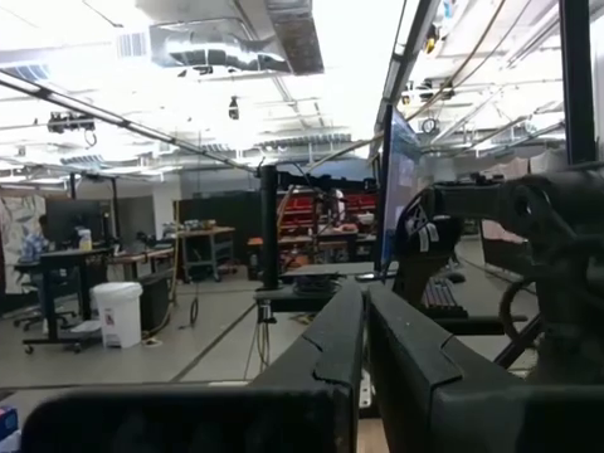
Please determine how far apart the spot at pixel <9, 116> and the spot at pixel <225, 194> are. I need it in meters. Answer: ~2.740 m
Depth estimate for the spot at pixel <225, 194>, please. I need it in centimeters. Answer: ~592.1 cm
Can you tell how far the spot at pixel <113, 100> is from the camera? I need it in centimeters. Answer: ~512.2 cm
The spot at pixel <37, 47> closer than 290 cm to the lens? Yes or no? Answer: No
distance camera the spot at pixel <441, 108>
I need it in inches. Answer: ~202.1 in
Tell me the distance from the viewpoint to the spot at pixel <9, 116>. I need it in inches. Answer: ~203.6 in
